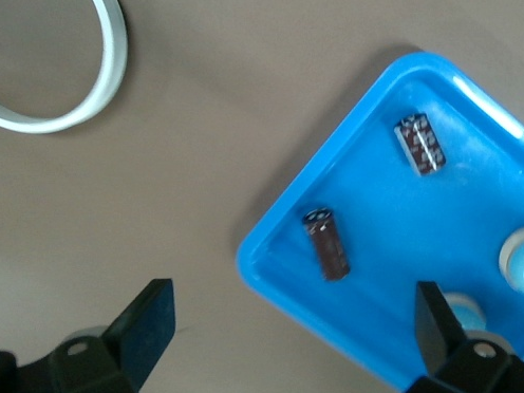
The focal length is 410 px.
What's the tool-frame vertical offset between the gripper's line and the electrolytic capacitor at [414, 132]? Use inches. Reply in plain English.
Answer: Move 2.4 inches up.
How distant is the brown capacitor at [320, 223] from the gripper fingertips? Use inches. Reply in plain English.
Answer: roughly 7.7 inches
How far must the arm move sideways so the gripper is aligned with the electrolytic capacitor at [414, 132]? Use inches. Reply in plain English.
Answer: 3.4 inches right to line up with the electrolytic capacitor at [414, 132].
Along the direction of approach, how far does the electrolytic capacitor at [414, 132] lie ahead of the tips? Use inches. Reply in plain English.
Answer: Roughly 6.9 inches.
